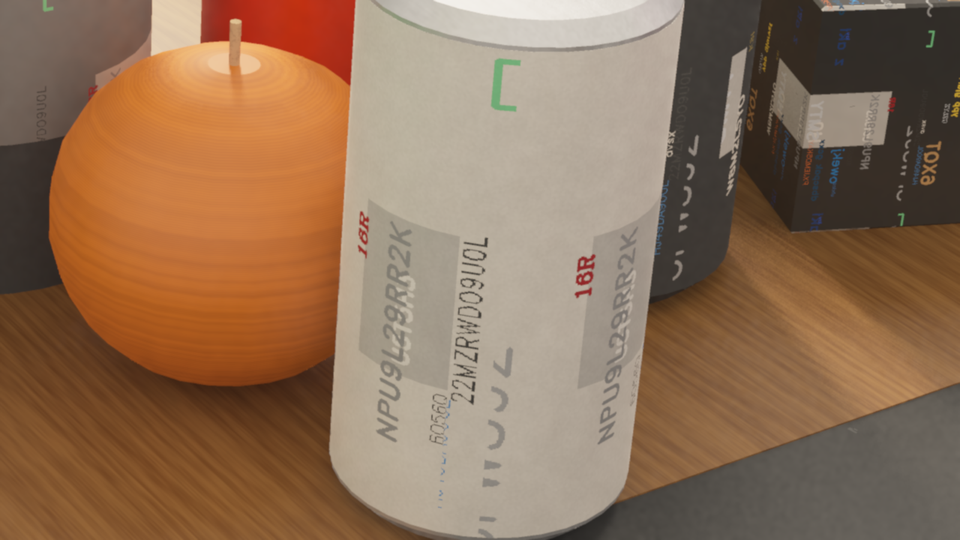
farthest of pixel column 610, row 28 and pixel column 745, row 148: pixel column 745, row 148
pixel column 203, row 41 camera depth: 708 mm
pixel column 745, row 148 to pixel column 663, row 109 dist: 201 mm
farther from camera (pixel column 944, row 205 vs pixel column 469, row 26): pixel column 944, row 205
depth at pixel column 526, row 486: 580 mm
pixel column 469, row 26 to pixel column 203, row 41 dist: 189 mm
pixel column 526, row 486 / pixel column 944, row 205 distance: 203 mm
